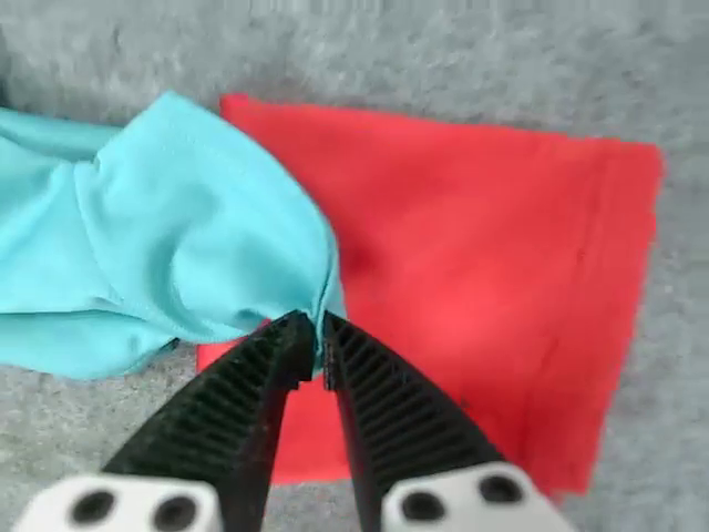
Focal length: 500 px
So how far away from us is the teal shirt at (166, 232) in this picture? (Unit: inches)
6 inches

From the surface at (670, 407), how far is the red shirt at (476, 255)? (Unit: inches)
5 inches

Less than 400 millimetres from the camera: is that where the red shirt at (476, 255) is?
yep

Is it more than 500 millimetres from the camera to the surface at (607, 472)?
nope

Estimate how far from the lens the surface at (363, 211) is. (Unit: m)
0.18 metres

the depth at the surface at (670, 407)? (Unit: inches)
9 inches

